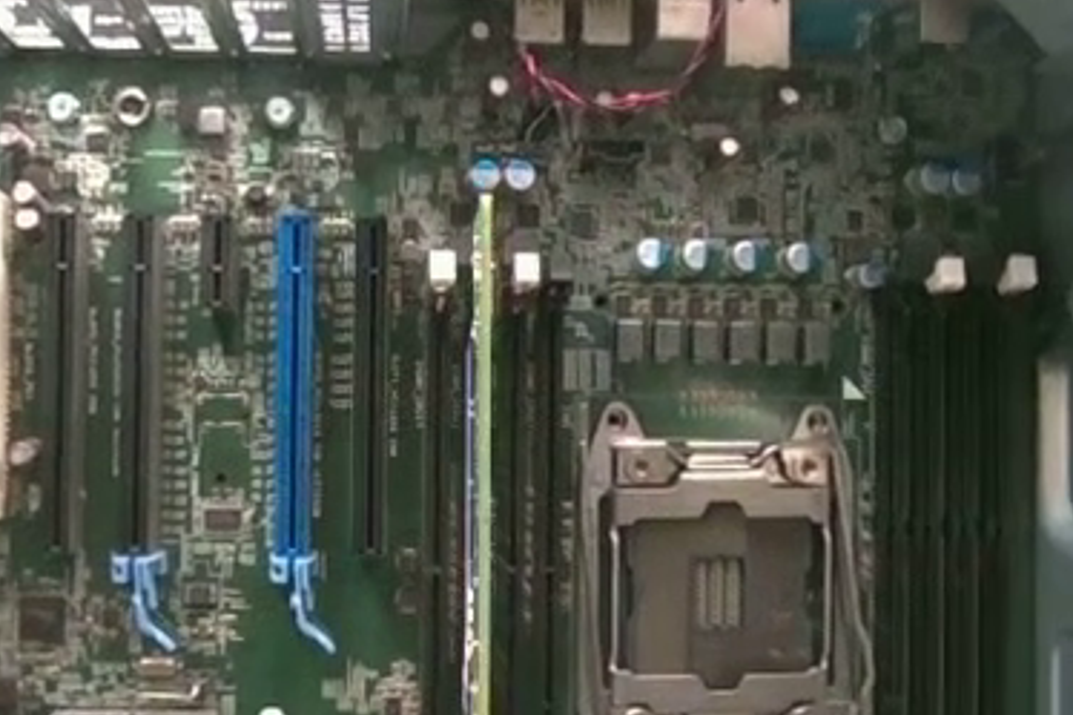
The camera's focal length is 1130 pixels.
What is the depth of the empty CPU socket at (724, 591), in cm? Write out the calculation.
Real size ≈ 7.2 cm
Edge pixels: (580, 591), (842, 591)
Size in the image = 842 − 580 = 262 px
Distance from the camera = focal length × real size / size in the image = 1130 × 7.2 / 262 = 31.1 cm
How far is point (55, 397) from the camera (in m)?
0.298
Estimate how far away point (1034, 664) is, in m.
0.318
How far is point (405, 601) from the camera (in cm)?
31.0
